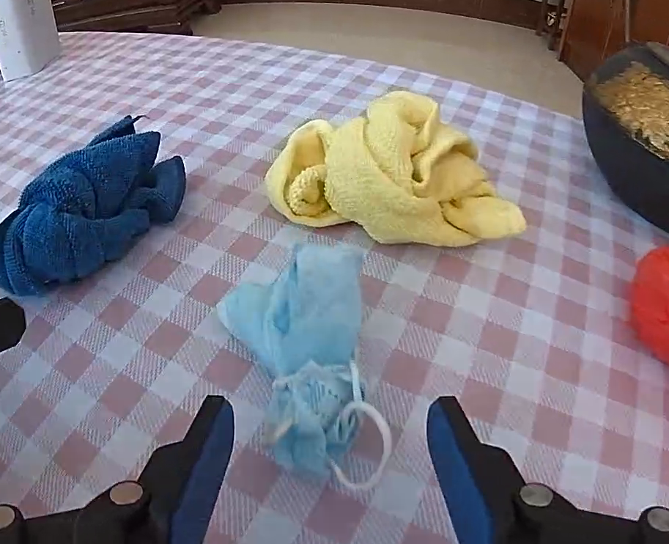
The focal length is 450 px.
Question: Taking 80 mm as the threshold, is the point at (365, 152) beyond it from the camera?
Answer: Yes.

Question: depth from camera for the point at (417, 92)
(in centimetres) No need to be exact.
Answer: Its depth is about 32 cm.

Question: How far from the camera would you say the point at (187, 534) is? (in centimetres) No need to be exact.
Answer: 7 cm.

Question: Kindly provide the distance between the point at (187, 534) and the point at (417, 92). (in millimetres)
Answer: Approximately 327 mm.

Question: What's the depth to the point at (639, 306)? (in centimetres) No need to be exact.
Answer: I'd say 16 cm.

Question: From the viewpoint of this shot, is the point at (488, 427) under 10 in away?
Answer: Yes.

